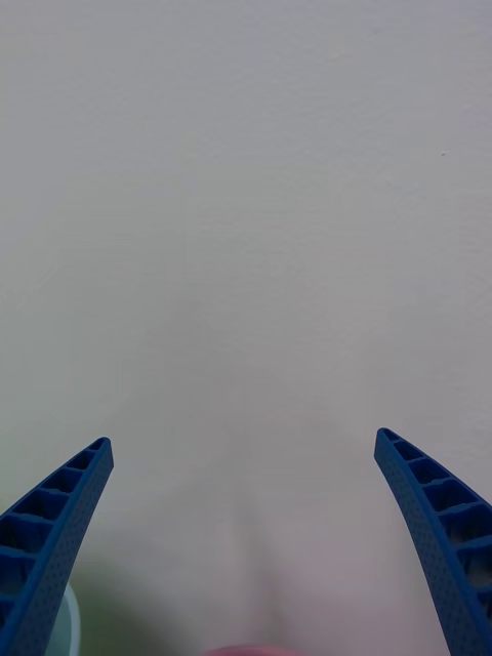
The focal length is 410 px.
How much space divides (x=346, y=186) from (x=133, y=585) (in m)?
0.339

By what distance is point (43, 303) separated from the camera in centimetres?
27.6

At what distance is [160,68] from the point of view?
21.7 centimetres

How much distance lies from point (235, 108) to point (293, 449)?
20.1cm

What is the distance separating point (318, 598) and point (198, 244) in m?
0.254

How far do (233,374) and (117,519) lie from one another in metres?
0.161

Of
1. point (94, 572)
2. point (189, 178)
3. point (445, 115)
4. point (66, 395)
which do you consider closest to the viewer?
point (445, 115)

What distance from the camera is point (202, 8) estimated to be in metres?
0.204

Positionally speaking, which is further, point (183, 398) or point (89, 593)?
point (89, 593)

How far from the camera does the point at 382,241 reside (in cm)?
21.2

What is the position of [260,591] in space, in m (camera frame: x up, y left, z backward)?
(-0.189, -0.014, -0.289)

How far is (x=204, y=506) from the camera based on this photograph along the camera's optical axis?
0.283 meters

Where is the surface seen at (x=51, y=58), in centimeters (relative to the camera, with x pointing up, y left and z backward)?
(15.6, 10.9, -22.8)

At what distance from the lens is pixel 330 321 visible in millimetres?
228

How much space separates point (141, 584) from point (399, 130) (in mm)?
366

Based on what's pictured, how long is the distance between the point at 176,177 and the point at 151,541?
26.3 cm

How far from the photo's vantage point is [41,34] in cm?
22.6

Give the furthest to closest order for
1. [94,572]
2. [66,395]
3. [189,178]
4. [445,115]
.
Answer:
[94,572]
[66,395]
[189,178]
[445,115]

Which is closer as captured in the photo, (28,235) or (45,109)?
(45,109)

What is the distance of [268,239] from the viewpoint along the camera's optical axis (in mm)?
226

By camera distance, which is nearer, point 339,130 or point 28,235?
point 339,130

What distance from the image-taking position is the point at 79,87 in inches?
9.05

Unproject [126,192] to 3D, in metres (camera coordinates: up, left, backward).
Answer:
(0.083, 0.069, -0.240)
